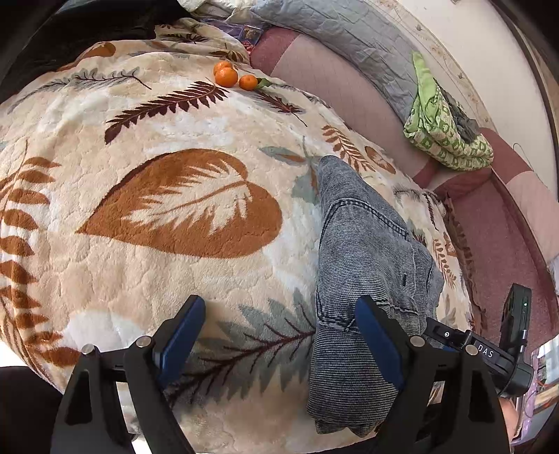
**Depth reading at the surface at (443, 243)? Use cm.**
49.4

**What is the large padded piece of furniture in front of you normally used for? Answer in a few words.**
Sitting or resting on.

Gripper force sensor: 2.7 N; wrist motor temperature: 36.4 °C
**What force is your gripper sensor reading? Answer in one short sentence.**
My gripper force sensor reads 2.7 N.

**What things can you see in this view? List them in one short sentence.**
I can see a dark denim garment, a leaf-patterned cover, a green patterned cloth, small round orange objects and a cushioned seat.

**How far does the green patterned cloth at (444, 122) lie from the point of view of this shot? Use cm.**
43.0

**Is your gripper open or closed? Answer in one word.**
Open

**If I'm looking through this camera, how far away is the pants at (367, 251)? Use cm.**
14.5

**How far into the scene is the surface at (275, 262), counting from the camera? Use cm.**
16.2

